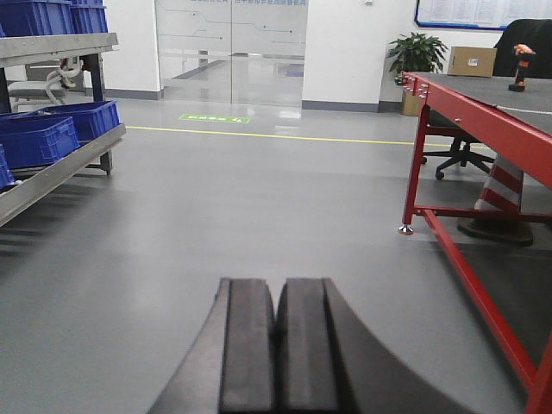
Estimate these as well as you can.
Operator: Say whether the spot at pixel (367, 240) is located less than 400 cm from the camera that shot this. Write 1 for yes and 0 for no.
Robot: 1
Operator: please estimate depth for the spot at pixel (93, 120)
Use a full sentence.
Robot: From the viewpoint of this photo, the spot at pixel (93, 120) is 235 cm away.
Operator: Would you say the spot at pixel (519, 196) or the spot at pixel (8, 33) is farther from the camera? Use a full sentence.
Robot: Given the spot at pixel (519, 196) and the spot at pixel (8, 33), the farther one from the lens is the spot at pixel (519, 196).
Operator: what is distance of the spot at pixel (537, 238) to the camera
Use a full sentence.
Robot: The distance between the camera and the spot at pixel (537, 238) comes out to 224 cm.
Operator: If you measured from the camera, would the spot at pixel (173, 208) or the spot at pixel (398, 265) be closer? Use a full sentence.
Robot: In this photo, of the spot at pixel (173, 208) and the spot at pixel (398, 265), the one closer to the camera is the spot at pixel (398, 265).
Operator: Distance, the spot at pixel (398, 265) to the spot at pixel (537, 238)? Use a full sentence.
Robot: As the crow flies, the spot at pixel (398, 265) to the spot at pixel (537, 238) is 86 cm.
